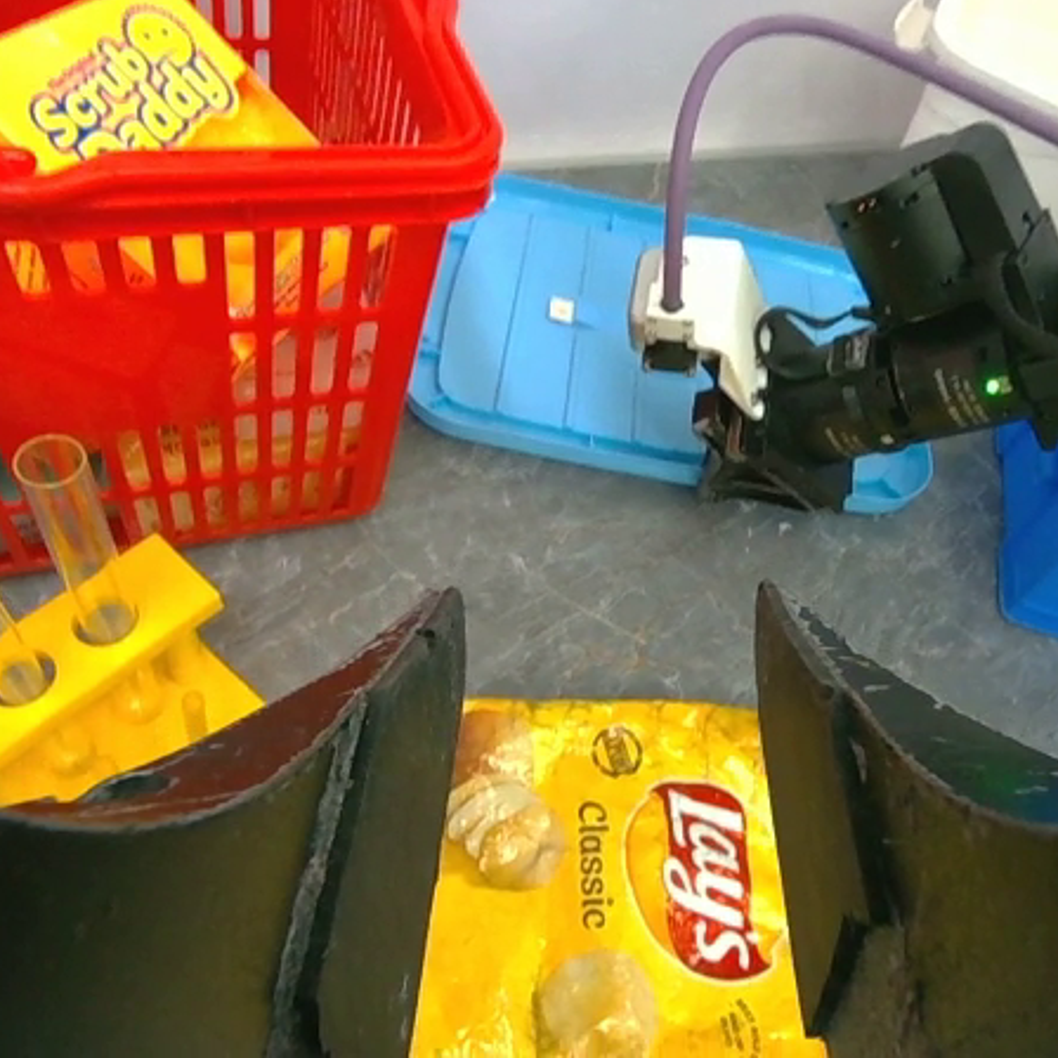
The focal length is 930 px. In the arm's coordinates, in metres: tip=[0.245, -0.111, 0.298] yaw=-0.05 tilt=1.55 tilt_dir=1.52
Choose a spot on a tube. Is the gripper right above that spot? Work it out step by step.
Tube: pixel (53, 473)
Where the gripper would land: (475, 972)
Gap right in the picture ≈ -0.145 m
Gap up in the picture ≈ 0.095 m
Picture right, in the arm's axes = (cos(yaw), sin(yaw)) = (cos(-0.05), sin(-0.05)) = (0.999, -0.050)
Picture up, in the arm's axes = (-sin(yaw), cos(yaw)) = (0.050, 0.999)
Move = gap right · picture right + gap up · picture up = -0.145 · (0.999, -0.050) + 0.095 · (0.050, 0.999) = (-0.140, 0.102) m
New position = tip + move = (0.245, -0.111) + (-0.140, 0.102) = (0.105, -0.009) m
Distance to move = √((-0.140)² + 0.102²) = 0.173 m
Lined up (within 0.02 m)? 0.173 ≥ 0.02, so no
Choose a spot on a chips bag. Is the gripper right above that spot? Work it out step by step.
Chips bag: pixel (610, 903)
Where the gripper would land: (475, 972)
Gap right in the picture ≈ 0.053 m
Gap up in the picture ≈ 0.029 m
Picture right, in the arm's axes = (cos(yaw), sin(yaw)) = (cos(-0.05), sin(-0.05)) = (0.999, -0.050)
Picture up, in the arm's axes = (-sin(yaw), cos(yaw)) = (0.050, 0.999)
Move = gap right · picture right + gap up · picture up = 0.053 · (0.999, -0.050) + 0.029 · (0.050, 0.999) = (0.054, 0.026) m
New position = tip + move = (0.245, -0.111) + (0.054, 0.026) = (0.299, -0.085) m
Distance to move = √(0.054² + 0.026²) = 0.060 m
Lined up (within 0.02 m)? 0.060 ≥ 0.02, so no
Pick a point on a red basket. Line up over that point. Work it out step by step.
Red basket: pixel (211, 449)
Where the gripper would land: (475, 972)
Gap right in the picture ≈ -0.138 m
Gap up in the picture ≈ 0.187 m
Picture right, in the arm's axes = (cos(yaw), sin(yaw)) = (cos(-0.05), sin(-0.05)) = (0.999, -0.050)
Picture up, in the arm's axes = (-sin(yaw), cos(yaw)) = (0.050, 0.999)
Move = gap right · picture right + gap up · picture up = -0.138 · (0.999, -0.050) + 0.187 · (0.050, 0.999) = (-0.129, 0.194) m
New position = tip + move = (0.245, -0.111) + (-0.129, 0.194) = (0.116, 0.083) m
Distance to move = √((-0.129)² + 0.194²) = 0.233 m
Lined up already (within 0.02 m)? 0.233 ≥ 0.02, so no
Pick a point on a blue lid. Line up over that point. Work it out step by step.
Blue lid: pixel (525, 367)
Where the gripper would land: (475, 972)
Gap right in the picture ≈ -0.001 m
Gap up in the picture ≈ 0.339 m
Picture right, in the arm's axes = (cos(yaw), sin(yaw)) = (cos(-0.05), sin(-0.05)) = (0.999, -0.050)
Picture up, in the arm's axes = (-sin(yaw), cos(yaw)) = (0.050, 0.999)
Move = gap right · picture right + gap up · picture up = -0.001 · (0.999, -0.050) + 0.339 · (0.050, 0.999) = (0.016, 0.339) m
New position = tip + move = (0.245, -0.111) + (0.016, 0.339) = (0.261, 0.228) m
Distance to move = √(0.016² + 0.339²) = 0.339 m
Lined up already (within 0.02 m)? 0.339 ≥ 0.02, so no
